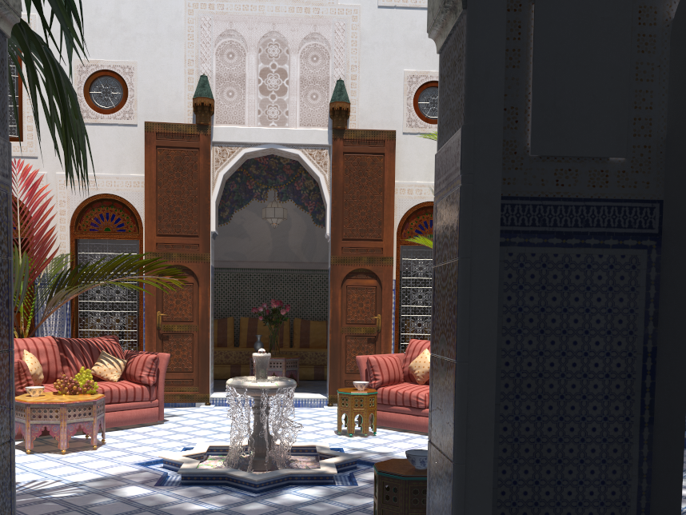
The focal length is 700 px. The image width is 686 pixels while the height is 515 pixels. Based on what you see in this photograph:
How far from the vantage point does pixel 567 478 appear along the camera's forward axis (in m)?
1.83

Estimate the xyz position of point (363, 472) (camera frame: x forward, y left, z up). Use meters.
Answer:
(3.77, -0.11, -1.19)

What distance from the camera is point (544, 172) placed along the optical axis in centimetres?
189

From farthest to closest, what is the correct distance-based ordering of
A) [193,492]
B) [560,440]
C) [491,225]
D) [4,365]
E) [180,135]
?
1. [180,135]
2. [193,492]
3. [560,440]
4. [4,365]
5. [491,225]

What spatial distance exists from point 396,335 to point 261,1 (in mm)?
3214

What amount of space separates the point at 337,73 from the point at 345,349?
98.2 inches

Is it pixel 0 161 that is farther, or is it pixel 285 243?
pixel 285 243

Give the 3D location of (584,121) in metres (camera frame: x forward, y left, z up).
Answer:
(1.90, -0.62, 0.35)

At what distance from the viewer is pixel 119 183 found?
20.9 ft

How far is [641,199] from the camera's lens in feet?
6.24

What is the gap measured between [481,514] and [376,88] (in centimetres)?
551

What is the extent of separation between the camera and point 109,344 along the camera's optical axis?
18.0ft

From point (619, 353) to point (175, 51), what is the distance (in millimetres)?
5543

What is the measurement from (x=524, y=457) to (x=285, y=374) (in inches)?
214

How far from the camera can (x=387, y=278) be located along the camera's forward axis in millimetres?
6429

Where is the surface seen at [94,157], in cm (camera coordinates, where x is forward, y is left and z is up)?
(638, 221, 87)

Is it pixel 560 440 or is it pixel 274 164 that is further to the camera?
pixel 274 164

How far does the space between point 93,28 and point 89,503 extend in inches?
187

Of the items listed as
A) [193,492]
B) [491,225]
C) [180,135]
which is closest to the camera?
[491,225]

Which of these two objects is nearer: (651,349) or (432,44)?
(651,349)

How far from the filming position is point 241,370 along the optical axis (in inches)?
312

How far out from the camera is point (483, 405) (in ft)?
5.06

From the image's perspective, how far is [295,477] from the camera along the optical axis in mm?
3548
